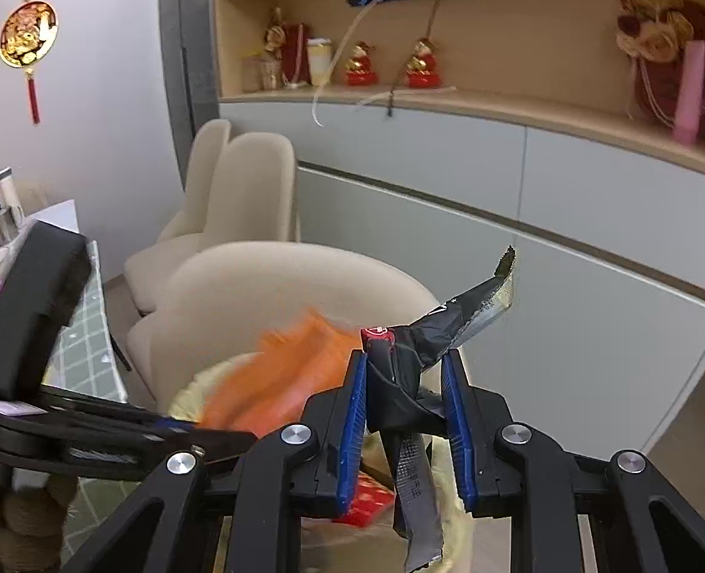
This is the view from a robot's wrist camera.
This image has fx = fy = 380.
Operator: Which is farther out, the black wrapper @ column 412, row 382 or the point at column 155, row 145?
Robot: The point at column 155, row 145
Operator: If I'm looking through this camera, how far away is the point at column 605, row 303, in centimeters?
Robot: Around 55.8 cm
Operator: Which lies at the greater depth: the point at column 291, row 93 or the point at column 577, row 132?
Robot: The point at column 291, row 93
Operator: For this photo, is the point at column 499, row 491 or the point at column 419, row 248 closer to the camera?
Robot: The point at column 499, row 491
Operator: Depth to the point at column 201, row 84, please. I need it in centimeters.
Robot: Around 146.1 cm
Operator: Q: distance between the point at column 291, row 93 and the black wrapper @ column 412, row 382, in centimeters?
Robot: Around 115.2 cm
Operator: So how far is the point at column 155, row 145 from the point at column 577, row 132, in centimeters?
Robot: Around 225.7 cm
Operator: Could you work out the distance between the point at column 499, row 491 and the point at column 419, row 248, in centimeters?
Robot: Around 81.6 cm
